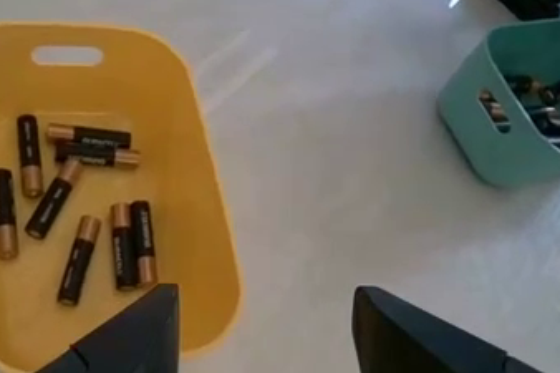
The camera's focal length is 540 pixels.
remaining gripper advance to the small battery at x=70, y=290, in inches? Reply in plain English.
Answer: The remaining forward travel before the fingers are even with the small battery at x=70, y=290 is 4.8 in.
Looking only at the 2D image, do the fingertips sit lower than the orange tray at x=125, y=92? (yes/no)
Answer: Yes.
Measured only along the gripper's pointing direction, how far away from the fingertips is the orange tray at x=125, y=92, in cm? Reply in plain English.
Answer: Along the gripper's pointing direction, the orange tray at x=125, y=92 lies ahead of the fingertips by 19.5 cm.
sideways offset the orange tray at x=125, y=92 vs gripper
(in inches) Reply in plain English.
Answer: The TCP must translate sideways to align with the orange tray at x=125, y=92, by 2.0 in left.
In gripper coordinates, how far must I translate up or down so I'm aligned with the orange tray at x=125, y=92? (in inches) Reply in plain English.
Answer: The TCP, moving up or down in the gripper's own frame to center on the orange tray at x=125, y=92, needs to go 0.8 in up.
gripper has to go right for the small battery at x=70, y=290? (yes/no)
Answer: no
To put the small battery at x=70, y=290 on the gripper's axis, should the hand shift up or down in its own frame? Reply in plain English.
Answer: For pointing at the small battery at x=70, y=290, the required vertical shift in the gripper frame is down.
